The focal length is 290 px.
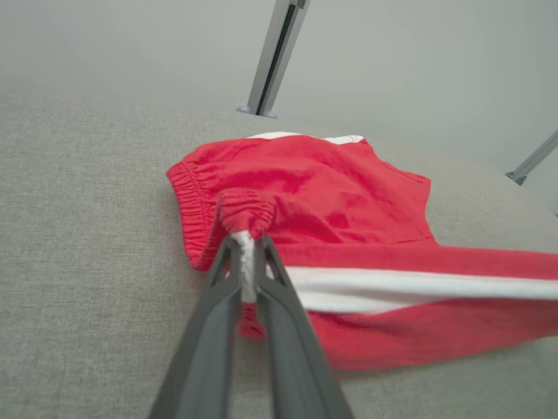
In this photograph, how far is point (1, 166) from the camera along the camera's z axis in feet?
0.632

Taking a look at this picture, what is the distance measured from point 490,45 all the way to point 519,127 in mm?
367

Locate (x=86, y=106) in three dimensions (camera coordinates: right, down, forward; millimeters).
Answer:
(-208, -113, 294)

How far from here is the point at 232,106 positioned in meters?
0.723

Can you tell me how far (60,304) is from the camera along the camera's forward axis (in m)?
0.143

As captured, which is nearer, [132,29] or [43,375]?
[43,375]

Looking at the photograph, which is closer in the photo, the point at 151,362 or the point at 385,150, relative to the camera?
the point at 151,362

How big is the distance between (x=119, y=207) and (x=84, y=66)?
0.563 metres

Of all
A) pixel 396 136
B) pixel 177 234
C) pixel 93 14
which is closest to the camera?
pixel 177 234

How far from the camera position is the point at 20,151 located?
21.0 centimetres

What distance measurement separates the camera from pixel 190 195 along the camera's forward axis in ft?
0.662

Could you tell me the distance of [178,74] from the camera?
0.637 metres

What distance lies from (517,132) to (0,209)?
1.295 meters

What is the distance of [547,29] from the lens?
0.747 metres

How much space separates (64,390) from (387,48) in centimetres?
82.8

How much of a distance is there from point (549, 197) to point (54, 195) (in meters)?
1.674

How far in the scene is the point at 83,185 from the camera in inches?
8.09

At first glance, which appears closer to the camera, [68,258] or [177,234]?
[68,258]

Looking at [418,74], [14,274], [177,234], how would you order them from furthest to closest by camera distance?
[418,74] → [177,234] → [14,274]

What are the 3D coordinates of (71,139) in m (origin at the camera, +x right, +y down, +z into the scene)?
(-0.185, -0.063, 0.239)

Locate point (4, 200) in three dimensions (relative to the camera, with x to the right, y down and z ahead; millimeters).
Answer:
(-187, -7, 174)

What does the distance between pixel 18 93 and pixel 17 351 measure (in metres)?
0.286

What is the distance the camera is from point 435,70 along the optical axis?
0.770 meters
